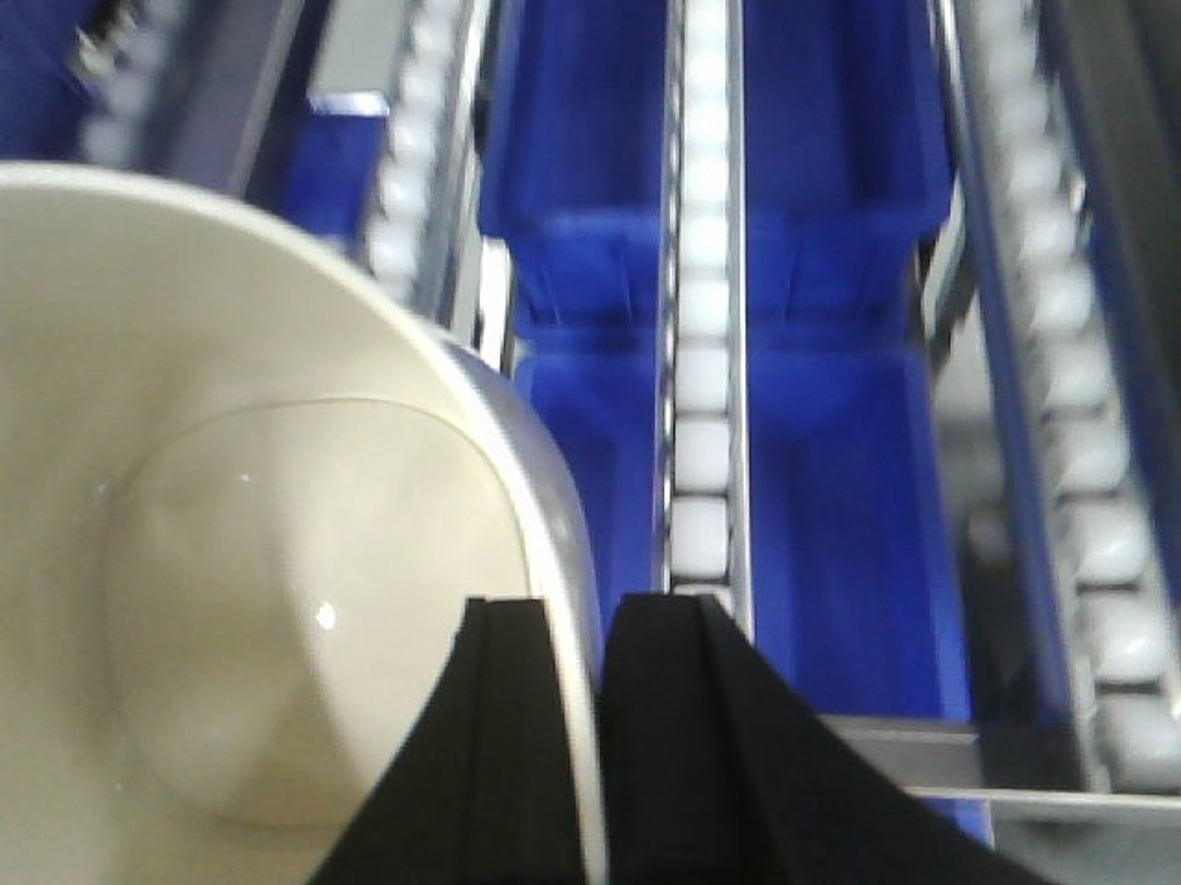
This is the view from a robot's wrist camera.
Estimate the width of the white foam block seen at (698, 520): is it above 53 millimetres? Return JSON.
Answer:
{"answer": false}
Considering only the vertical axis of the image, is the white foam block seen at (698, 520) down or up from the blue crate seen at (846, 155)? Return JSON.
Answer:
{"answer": "down"}
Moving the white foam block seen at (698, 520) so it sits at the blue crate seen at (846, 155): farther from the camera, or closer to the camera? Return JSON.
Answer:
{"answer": "farther"}
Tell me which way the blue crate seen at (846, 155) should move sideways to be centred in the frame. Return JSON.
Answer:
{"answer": "left"}
